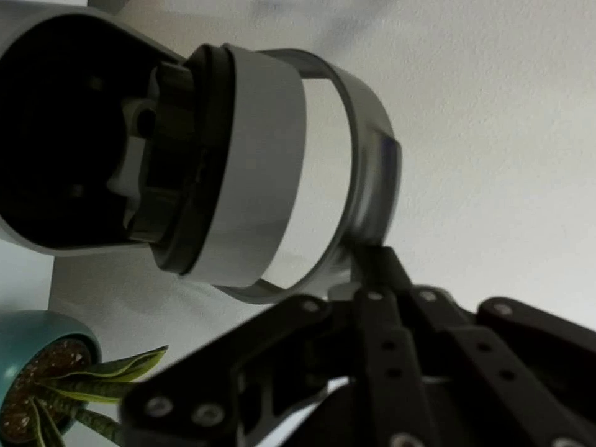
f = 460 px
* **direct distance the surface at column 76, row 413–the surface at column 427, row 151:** 54 centimeters
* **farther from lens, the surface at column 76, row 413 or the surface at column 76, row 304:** the surface at column 76, row 304
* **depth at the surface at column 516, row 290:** 63 centimeters
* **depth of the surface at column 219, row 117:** 17 centimeters
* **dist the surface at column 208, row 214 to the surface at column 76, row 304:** 79 centimeters
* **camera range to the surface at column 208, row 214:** 17 centimeters
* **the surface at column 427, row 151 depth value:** 65 centimeters
